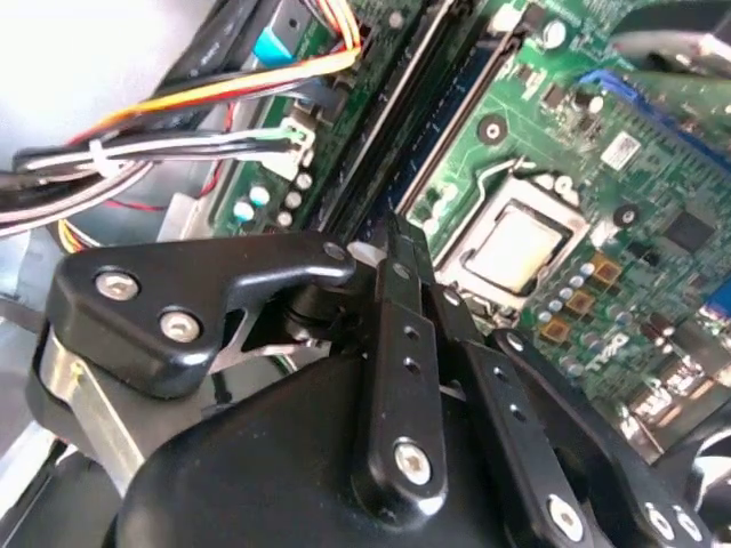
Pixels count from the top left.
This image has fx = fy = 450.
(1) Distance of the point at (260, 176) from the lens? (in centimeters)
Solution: 18.4 centimeters
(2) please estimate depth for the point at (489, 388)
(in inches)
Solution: 3.4 inches
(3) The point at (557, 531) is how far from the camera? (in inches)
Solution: 2.4 inches
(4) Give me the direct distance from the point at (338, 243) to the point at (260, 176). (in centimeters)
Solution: 8.1 centimeters
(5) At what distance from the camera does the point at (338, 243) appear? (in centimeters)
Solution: 11.9 centimeters
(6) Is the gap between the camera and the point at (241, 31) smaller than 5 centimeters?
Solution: no
